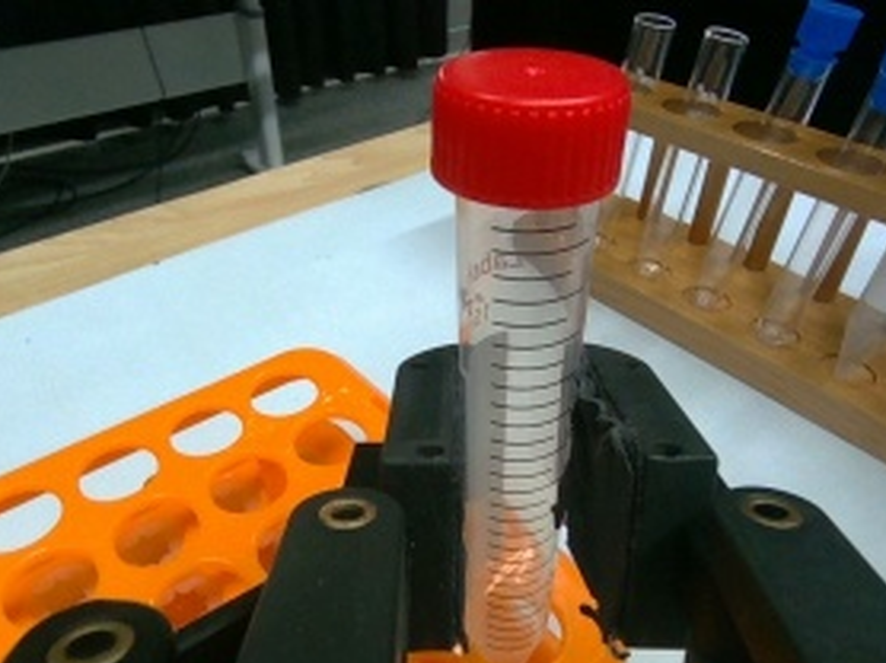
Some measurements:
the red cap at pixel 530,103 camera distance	6 centimetres
